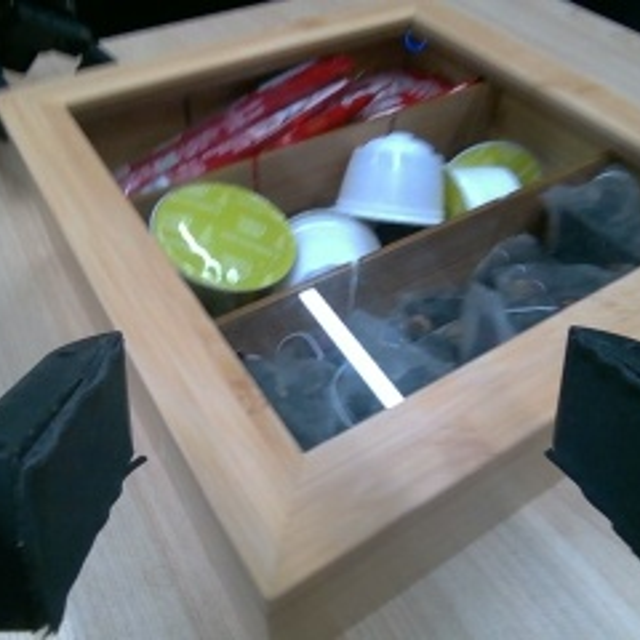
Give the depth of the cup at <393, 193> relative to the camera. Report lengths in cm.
about 23.2 centimetres

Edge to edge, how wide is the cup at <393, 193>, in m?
about 0.038 metres

